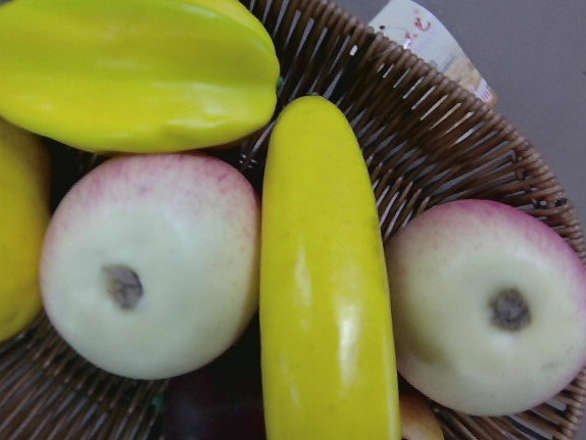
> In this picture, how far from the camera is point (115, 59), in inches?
5.7 inches
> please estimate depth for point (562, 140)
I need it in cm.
24.3 centimetres
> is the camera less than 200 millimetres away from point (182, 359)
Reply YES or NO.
YES
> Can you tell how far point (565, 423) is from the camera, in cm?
20.6 centimetres
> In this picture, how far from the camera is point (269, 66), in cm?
16.2 centimetres
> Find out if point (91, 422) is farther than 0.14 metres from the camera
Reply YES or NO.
YES
